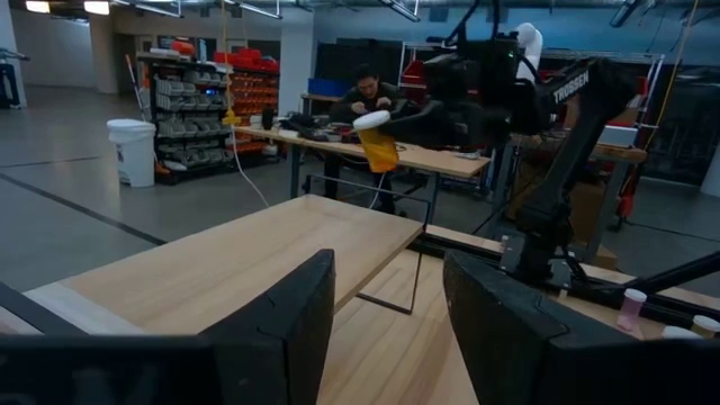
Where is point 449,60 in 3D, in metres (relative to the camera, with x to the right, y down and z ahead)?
(0.109, -0.183, 0.454)

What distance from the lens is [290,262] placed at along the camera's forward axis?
14.49 inches

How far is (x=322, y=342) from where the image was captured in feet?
0.28

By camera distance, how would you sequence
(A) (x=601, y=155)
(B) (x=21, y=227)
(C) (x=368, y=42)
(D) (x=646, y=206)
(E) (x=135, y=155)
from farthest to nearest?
(C) (x=368, y=42) > (D) (x=646, y=206) > (E) (x=135, y=155) > (B) (x=21, y=227) > (A) (x=601, y=155)

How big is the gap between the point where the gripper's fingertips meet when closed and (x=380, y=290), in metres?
0.53

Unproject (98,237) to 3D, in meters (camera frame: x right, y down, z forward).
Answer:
(-1.812, 0.218, 2.473)

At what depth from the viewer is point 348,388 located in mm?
410

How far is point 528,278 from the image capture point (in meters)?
0.69

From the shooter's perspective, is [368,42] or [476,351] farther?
[368,42]

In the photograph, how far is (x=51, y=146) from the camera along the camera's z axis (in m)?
4.23

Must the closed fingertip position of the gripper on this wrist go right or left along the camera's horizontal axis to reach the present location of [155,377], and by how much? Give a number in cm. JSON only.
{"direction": "left", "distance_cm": 3.0}

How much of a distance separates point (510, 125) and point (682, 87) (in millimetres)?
5356

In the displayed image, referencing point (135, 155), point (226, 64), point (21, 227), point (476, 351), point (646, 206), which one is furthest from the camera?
point (646, 206)

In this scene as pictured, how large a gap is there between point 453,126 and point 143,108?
13.774 feet

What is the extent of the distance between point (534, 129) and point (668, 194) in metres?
6.00

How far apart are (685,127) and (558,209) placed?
17.143 ft

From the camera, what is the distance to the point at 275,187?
12.782ft

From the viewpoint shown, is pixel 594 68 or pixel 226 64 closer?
pixel 594 68

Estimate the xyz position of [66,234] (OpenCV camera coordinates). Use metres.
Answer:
(-2.035, 0.195, 2.478)

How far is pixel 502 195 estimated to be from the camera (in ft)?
7.87

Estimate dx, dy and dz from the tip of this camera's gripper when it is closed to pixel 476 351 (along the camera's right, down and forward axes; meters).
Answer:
(0.017, 0.015, -0.025)

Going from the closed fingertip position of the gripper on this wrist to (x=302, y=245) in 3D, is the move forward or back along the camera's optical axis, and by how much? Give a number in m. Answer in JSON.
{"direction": "forward", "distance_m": 0.299}

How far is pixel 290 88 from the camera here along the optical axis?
529.9 cm

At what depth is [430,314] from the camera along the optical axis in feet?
1.87

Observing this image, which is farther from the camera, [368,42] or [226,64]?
[368,42]

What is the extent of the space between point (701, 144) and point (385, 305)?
5.58 metres

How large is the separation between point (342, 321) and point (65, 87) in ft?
20.67
